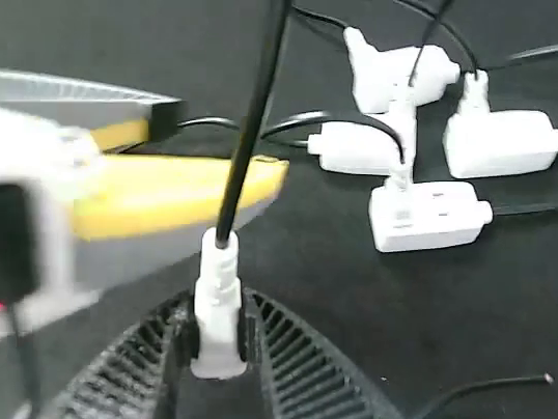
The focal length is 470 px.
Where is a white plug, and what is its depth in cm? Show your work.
Position in the image: (485, 142)
Edge pixels: (454, 114), (537, 170)
Size in pixels = √((537 - 454)² + (170 - 114)²) = 100 px
Physical size ≈ 5.3 cm
Distance = focal length · physical size / size in pixels = 470 · 5.3 / 100 = 24.9 cm
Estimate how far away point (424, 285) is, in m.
0.229
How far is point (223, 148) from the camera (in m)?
0.292
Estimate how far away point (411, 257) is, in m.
0.237
